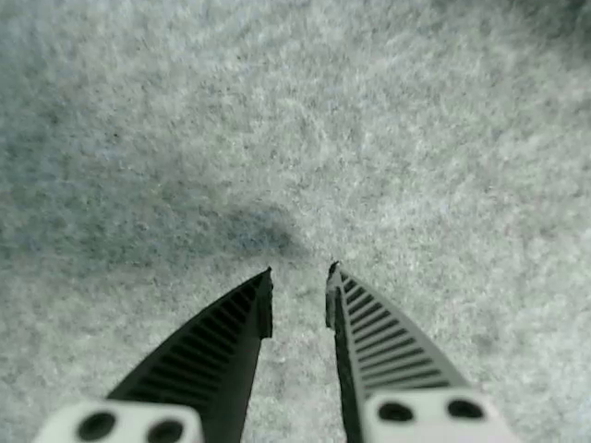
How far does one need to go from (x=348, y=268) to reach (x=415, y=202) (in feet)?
0.101

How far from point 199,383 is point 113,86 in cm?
9.6

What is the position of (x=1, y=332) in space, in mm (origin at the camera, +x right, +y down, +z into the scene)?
(-110, 41, 156)

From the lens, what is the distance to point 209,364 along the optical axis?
0.302 ft

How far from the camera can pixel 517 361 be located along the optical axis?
144 mm

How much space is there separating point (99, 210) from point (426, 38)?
118 mm

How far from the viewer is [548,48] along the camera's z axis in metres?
0.121

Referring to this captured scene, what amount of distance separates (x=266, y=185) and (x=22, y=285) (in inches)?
3.81

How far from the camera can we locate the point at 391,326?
0.321ft

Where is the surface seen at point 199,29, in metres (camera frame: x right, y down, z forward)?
(-0.029, -0.058, 0.126)

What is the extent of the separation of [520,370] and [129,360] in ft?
0.457

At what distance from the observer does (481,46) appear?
122 mm

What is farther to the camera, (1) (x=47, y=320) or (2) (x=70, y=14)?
(1) (x=47, y=320)

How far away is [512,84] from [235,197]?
91 millimetres

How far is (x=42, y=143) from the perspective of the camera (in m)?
0.138

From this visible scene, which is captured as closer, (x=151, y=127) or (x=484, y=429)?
(x=484, y=429)

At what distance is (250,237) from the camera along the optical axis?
140mm

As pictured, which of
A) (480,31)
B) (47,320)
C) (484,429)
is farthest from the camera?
(47,320)

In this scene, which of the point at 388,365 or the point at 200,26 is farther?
the point at 200,26

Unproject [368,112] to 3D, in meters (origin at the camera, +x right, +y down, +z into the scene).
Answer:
(0.023, -0.034, 0.129)

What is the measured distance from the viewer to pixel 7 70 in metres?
0.133

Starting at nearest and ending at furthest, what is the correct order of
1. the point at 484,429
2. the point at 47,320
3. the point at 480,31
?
the point at 484,429 → the point at 480,31 → the point at 47,320

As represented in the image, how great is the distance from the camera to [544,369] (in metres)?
0.144
